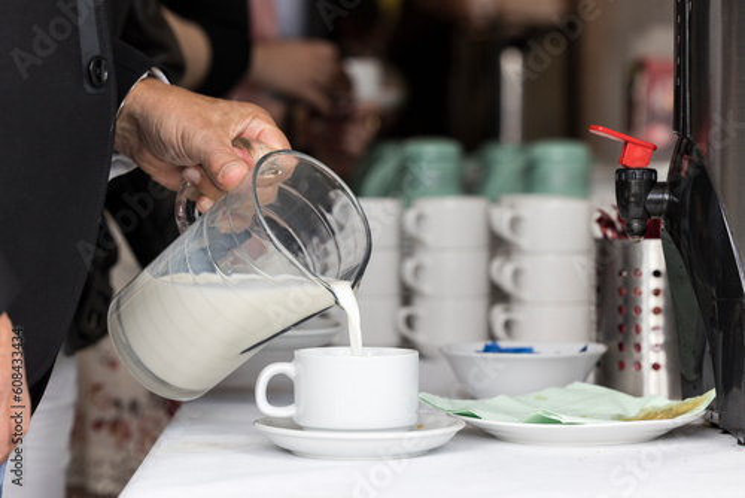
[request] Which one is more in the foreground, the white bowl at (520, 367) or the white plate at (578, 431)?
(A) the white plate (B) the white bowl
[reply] (A) the white plate
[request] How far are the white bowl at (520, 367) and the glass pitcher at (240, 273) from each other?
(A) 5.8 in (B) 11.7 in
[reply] (B) 11.7 in
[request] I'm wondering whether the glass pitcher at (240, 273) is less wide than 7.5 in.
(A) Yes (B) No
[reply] (A) Yes
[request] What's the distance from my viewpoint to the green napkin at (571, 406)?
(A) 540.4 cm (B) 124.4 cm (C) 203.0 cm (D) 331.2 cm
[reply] (B) 124.4 cm
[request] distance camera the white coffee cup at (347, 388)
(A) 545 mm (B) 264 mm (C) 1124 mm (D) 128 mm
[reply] (C) 1124 mm
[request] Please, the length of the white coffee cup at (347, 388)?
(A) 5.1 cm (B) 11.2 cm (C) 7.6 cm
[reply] (B) 11.2 cm
